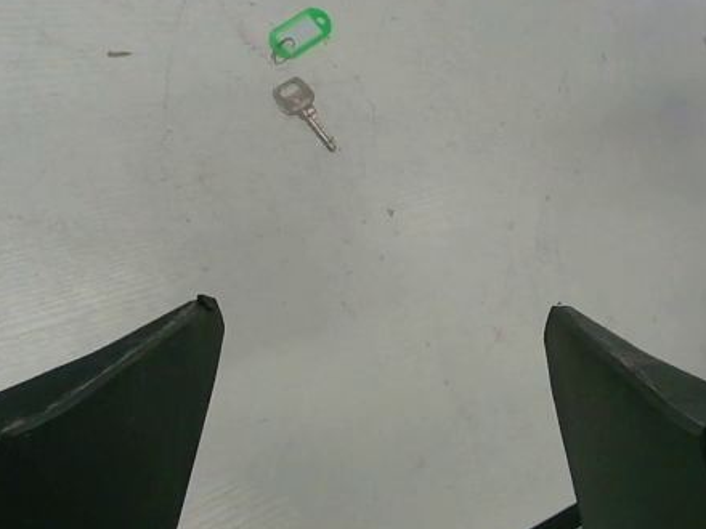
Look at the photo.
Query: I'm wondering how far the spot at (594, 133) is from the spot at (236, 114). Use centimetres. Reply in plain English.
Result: Around 28.5 cm.
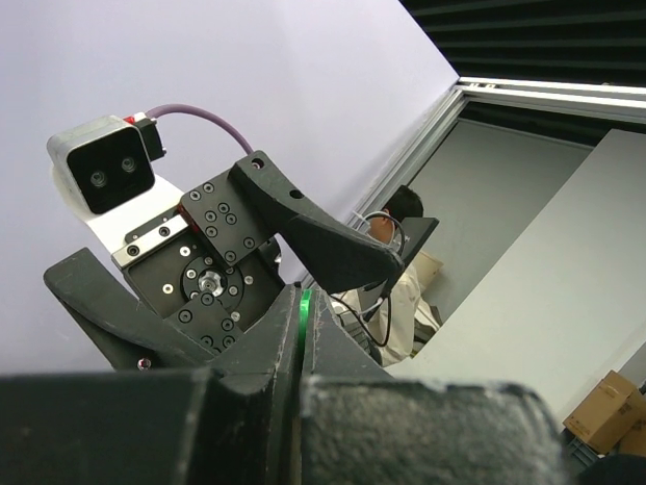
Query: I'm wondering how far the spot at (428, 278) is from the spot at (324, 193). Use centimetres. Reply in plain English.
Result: Around 244.9 cm.
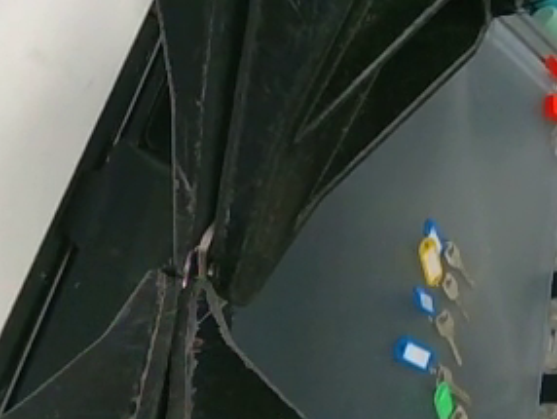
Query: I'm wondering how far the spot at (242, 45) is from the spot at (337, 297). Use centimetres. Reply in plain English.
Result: Around 52.5 cm.
